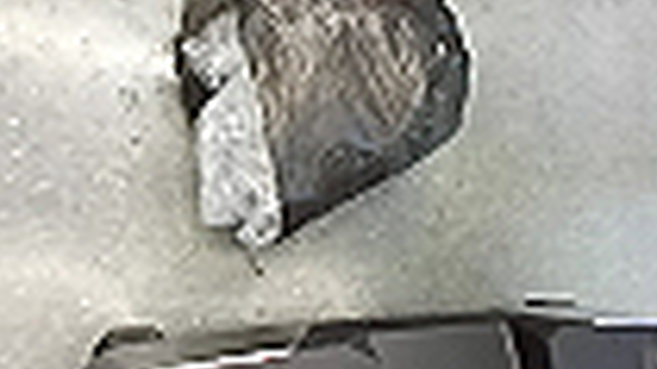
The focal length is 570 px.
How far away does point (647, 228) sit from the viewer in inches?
42.07

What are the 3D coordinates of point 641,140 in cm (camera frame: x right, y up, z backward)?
(62.7, 8.8, -111.3)

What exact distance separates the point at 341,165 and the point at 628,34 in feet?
2.821

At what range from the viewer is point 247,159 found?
24.81 inches

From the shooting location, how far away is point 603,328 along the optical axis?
60.5 cm

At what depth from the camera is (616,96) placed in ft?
3.634

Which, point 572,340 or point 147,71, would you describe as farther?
point 147,71

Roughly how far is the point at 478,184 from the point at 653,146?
0.461m

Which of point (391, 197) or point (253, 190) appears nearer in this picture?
point (253, 190)

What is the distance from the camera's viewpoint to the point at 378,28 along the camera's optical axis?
0.621 meters

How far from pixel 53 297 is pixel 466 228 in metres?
0.591

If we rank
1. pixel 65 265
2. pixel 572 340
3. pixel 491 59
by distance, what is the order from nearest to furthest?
pixel 572 340 < pixel 65 265 < pixel 491 59

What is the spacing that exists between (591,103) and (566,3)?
0.205 meters

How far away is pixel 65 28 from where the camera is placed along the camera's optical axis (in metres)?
0.738

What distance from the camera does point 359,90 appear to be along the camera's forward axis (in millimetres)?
612

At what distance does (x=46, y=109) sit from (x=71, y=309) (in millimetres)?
243

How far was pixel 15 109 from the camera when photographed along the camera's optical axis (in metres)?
0.698

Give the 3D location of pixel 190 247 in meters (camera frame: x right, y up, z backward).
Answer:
(-0.175, -0.081, -0.733)

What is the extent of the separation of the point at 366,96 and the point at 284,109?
9.2cm

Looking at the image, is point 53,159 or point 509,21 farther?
point 509,21

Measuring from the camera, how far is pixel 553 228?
0.976 m

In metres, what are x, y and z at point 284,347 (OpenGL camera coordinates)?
(-0.038, -0.142, -0.491)

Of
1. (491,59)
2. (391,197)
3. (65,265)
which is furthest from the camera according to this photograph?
(491,59)
